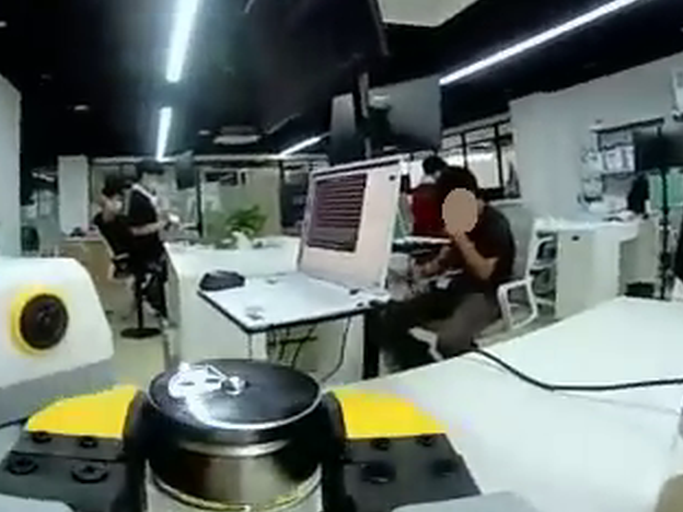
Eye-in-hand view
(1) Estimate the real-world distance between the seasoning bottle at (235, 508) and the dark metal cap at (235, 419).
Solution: 2 cm
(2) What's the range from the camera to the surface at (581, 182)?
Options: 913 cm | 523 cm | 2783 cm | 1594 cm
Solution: 523 cm
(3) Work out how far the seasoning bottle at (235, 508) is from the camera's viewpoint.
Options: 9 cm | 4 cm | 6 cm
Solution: 9 cm
